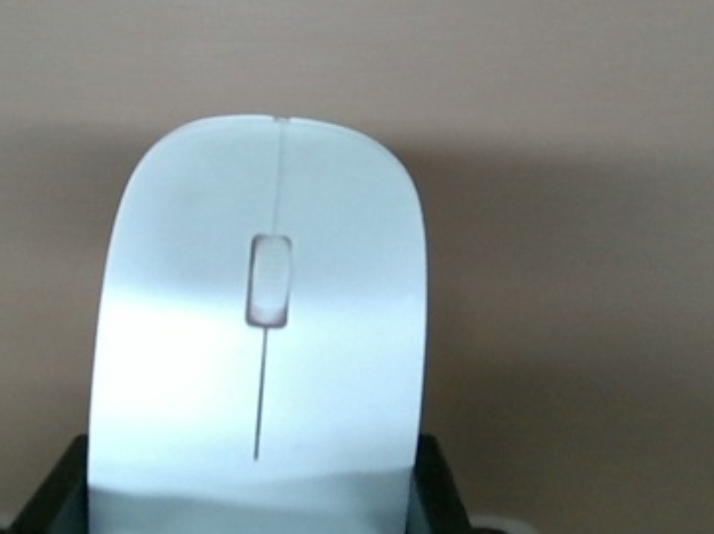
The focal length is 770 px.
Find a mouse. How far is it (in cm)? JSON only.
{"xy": [262, 351], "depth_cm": 13.3}
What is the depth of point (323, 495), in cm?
13.6
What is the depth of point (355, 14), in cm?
19.0
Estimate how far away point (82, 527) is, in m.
0.143
